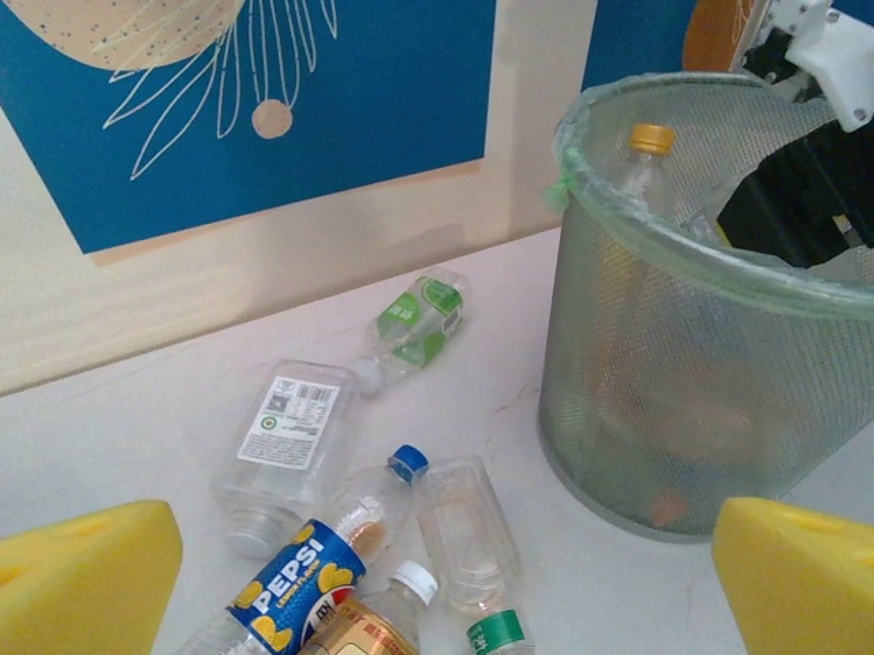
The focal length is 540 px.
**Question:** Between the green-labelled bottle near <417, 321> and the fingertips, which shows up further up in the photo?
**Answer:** the green-labelled bottle near <417, 321>

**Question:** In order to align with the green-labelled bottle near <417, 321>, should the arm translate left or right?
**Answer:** left

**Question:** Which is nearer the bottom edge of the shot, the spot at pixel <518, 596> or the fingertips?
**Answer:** the spot at pixel <518, 596>

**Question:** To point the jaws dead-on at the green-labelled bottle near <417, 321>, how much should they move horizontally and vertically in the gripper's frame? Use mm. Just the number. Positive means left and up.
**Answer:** (25, -152)

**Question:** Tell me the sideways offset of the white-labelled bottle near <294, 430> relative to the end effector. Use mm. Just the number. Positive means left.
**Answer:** 121

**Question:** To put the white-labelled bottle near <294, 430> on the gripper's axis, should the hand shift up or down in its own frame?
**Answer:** down

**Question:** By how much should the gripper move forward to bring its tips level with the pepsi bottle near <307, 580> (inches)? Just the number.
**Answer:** 6.8

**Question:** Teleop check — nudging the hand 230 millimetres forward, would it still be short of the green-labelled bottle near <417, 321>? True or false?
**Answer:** true

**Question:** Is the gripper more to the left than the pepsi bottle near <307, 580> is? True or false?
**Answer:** false

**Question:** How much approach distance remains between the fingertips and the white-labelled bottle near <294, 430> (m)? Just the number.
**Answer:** 0.290

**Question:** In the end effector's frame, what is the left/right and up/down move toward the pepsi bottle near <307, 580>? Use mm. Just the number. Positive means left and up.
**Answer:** (87, -227)

